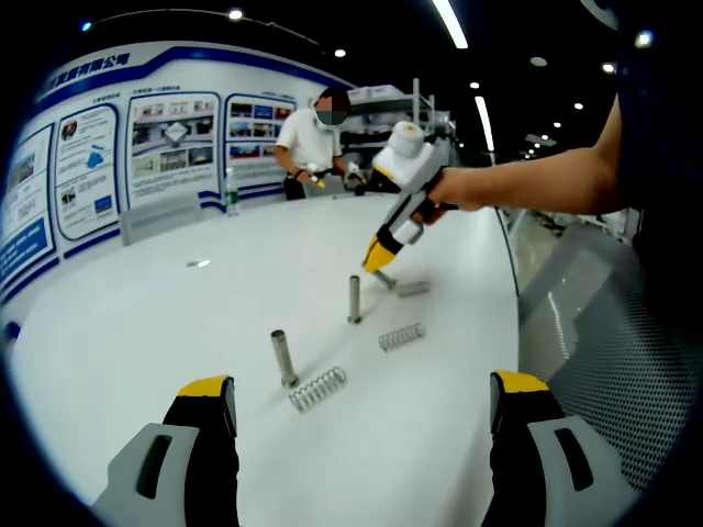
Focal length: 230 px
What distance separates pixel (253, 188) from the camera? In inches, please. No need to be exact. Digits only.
86
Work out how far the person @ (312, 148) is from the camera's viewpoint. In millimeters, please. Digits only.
1408
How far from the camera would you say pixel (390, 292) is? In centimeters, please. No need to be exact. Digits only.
34
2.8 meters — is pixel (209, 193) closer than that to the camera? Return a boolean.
True
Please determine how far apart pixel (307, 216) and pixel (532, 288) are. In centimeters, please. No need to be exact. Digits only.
77
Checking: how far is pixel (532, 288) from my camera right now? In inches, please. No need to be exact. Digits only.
12
